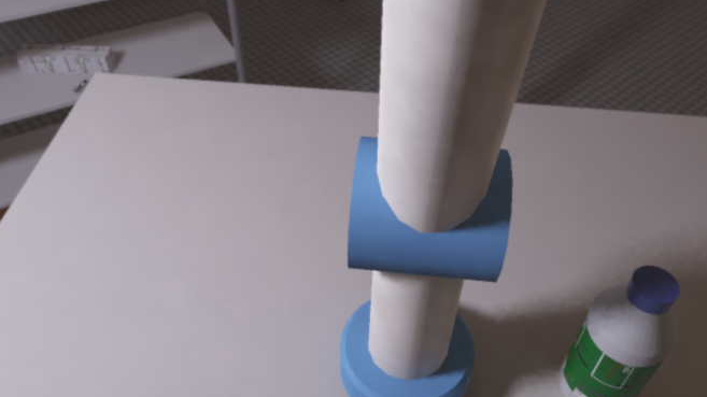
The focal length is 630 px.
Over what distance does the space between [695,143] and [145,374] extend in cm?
62.1

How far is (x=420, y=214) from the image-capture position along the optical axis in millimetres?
322

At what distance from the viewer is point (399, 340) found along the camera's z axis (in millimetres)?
426

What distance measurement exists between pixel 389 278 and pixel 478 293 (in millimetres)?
195

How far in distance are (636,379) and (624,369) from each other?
1.6cm

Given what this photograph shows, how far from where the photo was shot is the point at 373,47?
223.8 cm

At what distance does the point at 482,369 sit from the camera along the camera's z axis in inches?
19.90

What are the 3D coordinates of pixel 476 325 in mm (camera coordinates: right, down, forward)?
(105, 108, 534)

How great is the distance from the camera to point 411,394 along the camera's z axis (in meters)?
0.453

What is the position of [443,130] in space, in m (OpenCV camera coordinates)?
(0.038, -0.028, 0.262)

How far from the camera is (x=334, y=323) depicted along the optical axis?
53.5 centimetres

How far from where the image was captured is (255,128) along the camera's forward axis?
0.709 meters

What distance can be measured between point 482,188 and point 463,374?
0.200 meters

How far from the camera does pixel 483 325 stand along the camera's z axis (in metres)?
0.534

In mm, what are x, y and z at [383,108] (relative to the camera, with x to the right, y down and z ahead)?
(14, -41, 285)

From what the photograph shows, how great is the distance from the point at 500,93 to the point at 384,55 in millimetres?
50

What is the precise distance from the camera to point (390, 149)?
296 mm
